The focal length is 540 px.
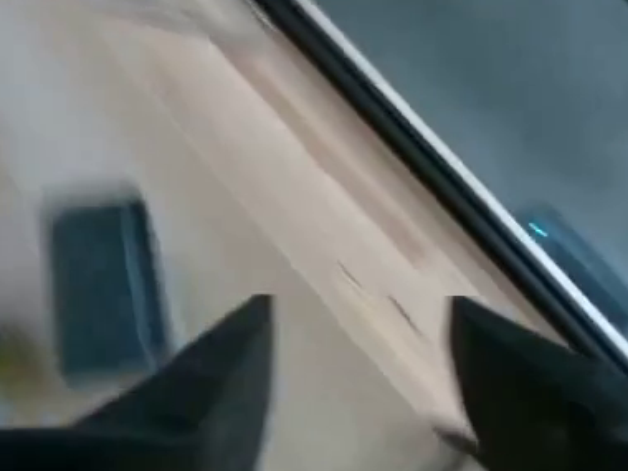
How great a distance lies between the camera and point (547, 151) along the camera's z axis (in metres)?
1.41

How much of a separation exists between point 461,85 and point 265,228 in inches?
50.89

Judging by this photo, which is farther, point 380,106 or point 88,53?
point 380,106

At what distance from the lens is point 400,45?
1.41 m

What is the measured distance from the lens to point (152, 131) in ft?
0.84

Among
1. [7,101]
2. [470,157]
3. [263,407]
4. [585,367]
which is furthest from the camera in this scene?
[470,157]

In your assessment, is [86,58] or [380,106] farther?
[380,106]

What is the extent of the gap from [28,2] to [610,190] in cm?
148.7

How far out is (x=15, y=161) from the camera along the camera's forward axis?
24.2 centimetres

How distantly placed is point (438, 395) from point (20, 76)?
0.34 metres

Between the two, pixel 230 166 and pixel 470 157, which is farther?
pixel 470 157

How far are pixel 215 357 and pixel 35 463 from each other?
4.2 centimetres

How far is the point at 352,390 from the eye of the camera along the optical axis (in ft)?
0.80

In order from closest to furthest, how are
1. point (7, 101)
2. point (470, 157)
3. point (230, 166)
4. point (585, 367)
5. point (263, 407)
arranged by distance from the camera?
point (585, 367), point (263, 407), point (7, 101), point (230, 166), point (470, 157)

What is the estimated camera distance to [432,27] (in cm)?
144.2

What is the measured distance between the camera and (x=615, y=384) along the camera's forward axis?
0.224 feet

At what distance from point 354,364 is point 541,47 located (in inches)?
59.62

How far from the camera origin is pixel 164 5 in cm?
44.0

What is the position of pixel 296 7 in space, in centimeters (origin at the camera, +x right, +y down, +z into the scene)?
(-1.5, -19.4, 45.0)

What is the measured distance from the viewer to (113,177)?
0.25 meters

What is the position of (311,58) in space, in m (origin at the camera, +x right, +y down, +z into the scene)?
(-0.002, -0.150, 0.452)

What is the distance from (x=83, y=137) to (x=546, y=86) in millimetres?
1472

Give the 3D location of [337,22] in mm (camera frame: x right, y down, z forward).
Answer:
(63, -559, 1389)
